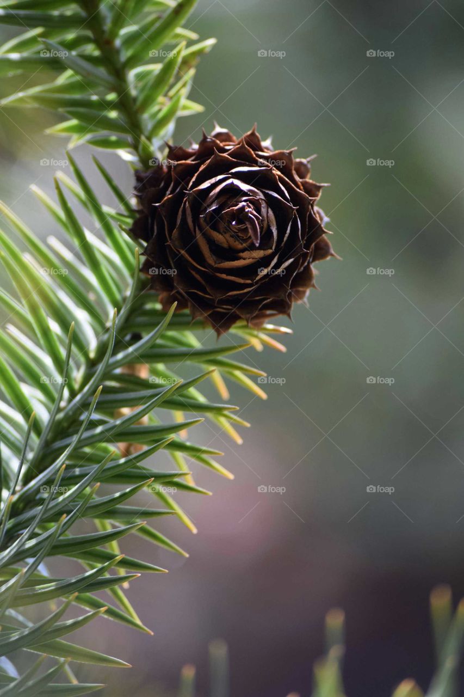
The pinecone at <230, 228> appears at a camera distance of 139 mm.
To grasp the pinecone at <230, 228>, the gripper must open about 35 mm.
